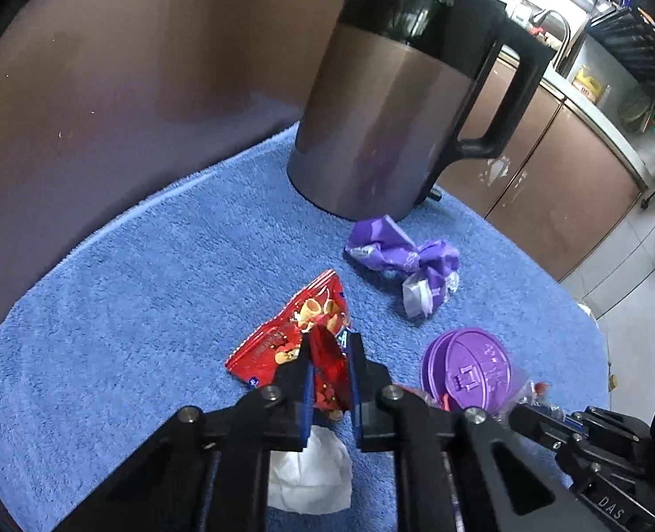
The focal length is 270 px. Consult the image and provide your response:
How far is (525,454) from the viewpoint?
1.70 inches

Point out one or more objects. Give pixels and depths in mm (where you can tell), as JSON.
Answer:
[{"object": "purple cup lid", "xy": [468, 365], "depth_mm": 162}, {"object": "white tissue", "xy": [310, 471], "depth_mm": 100}, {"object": "crumpled purple wrapper", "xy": [407, 259], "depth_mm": 182}, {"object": "red snack wrapper", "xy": [292, 325]}, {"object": "blue towel", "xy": [138, 303], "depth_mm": 150}]

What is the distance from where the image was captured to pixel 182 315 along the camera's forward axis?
0.512 ft

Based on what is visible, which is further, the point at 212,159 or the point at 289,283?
the point at 212,159

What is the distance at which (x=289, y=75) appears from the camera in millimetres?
274

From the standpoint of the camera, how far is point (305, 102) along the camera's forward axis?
0.34 meters

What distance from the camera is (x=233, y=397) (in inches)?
5.31

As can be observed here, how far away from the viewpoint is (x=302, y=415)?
7.1cm

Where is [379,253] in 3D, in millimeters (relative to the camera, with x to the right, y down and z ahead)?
(38, -9, 193)

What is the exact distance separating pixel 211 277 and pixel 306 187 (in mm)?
126

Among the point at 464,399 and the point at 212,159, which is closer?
the point at 464,399

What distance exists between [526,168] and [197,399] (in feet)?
3.37

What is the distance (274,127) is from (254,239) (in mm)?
202

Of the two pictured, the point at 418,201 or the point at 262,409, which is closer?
the point at 262,409

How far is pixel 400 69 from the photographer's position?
0.15 m

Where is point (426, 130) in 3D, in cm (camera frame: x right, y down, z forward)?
(8.0, -11.0, 19.0)

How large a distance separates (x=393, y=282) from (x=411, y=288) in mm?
40

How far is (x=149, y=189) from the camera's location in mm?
213
